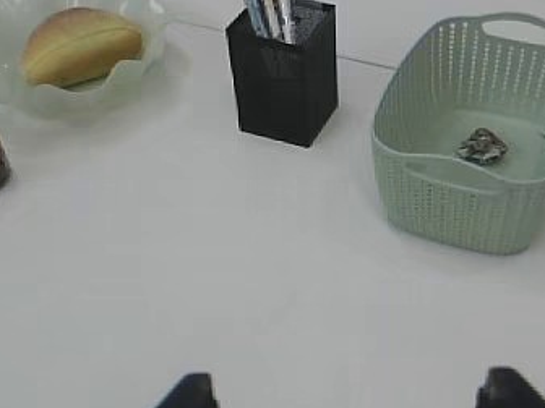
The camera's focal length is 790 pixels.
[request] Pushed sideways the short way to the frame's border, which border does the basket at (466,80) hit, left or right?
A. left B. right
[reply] B.
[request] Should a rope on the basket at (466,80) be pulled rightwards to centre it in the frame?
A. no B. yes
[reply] A.
